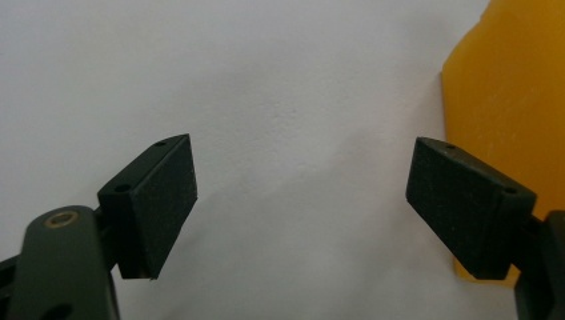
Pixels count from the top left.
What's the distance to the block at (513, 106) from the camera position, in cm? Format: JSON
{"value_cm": 9.5}
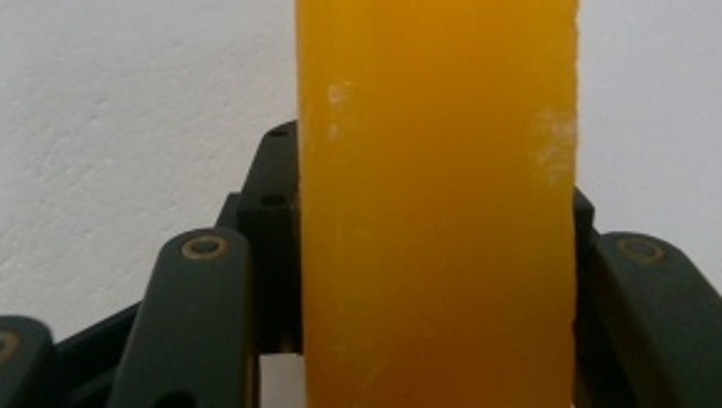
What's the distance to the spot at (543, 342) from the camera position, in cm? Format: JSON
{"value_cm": 7.4}
